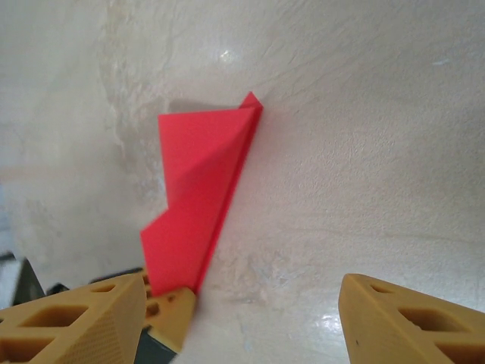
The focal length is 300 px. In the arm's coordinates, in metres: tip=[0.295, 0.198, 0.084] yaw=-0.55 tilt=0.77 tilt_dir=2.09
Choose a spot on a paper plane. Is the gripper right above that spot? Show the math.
Paper plane: at (201, 182)
Spot straight below the gripper: (337, 233)
Gap right in the image ≈ -0.087 m
Gap up in the image ≈ 0.019 m
Image right, in the arm's axes = (cos(yaw), sin(yaw)) = (cos(-0.55), sin(-0.55)) = (0.853, -0.523)
Image up, in the arm's axes = (-sin(yaw), cos(yaw)) = (0.523, 0.853)
Move = gap right * image right + gap up * image up = -0.087 * (0.853, -0.523) + 0.019 * (0.523, 0.853) = (-0.064, 0.062) m
Goal = tip + move = (0.295, 0.198) + (-0.064, 0.062) = (0.231, 0.260) m
Length of the move = sqrt((-0.064)^2 + 0.062^2) = 0.089 m
Lined up (within 0.02 m)? 0.089 >= 0.02, so no
